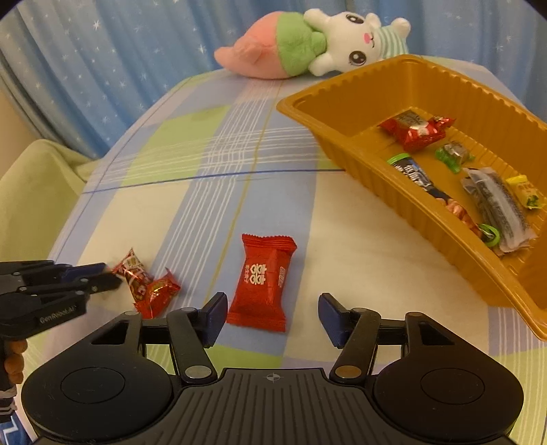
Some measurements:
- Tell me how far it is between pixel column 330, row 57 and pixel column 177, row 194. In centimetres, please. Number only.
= 31.8
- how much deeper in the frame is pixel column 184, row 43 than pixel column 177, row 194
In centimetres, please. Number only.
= 25.5
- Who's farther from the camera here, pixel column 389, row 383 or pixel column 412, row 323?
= pixel column 412, row 323
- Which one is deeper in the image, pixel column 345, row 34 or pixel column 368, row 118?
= pixel column 345, row 34
